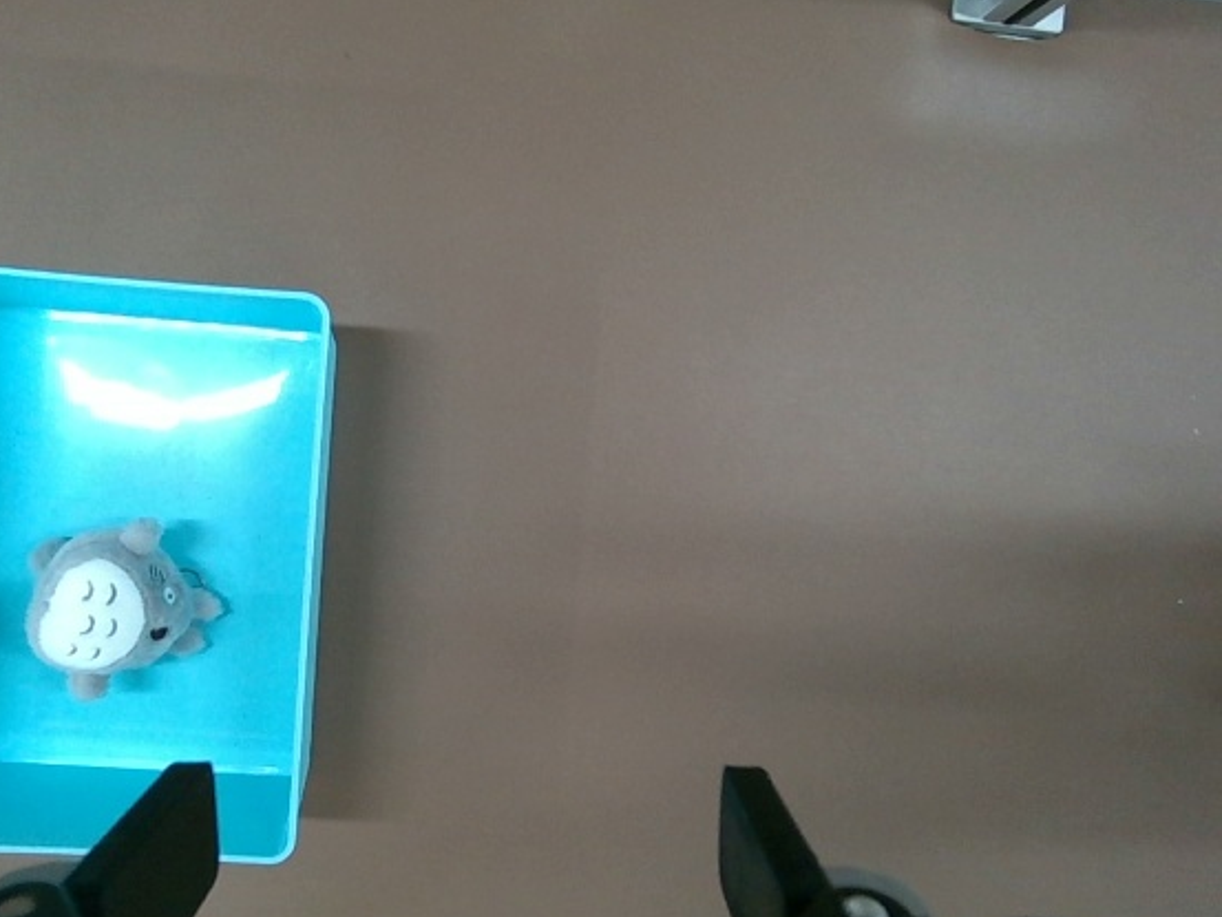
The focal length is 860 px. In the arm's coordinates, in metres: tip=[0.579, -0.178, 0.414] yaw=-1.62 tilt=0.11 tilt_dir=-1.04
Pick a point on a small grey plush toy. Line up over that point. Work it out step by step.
Small grey plush toy: pixel (113, 608)
Going straight down, the gripper lands at: (453, 565)
Error right in the picture ≈ -0.200 m
Error up in the picture ≈ -0.013 m
Picture right, in the arm's axes = (cos(yaw), sin(yaw)) = (cos(-1.62), sin(-1.62)) = (-0.049, -0.999)
Picture up, in the arm's axes = (-sin(yaw), cos(yaw)) = (0.999, -0.049)
Move = error right × picture right + error up × picture up = -0.200 × (-0.049, -0.999) + (-0.013) × (0.999, -0.049) = (-0.003, 0.200) m
Goal = tip + move = (0.579, -0.178) + (-0.003, 0.200) = (0.576, 0.022) m
Length of the move = √((-0.003)² + 0.200²) = 0.200 m
Lined up to begin with (within 0.02 m)? 0.200 ≥ 0.02, so no
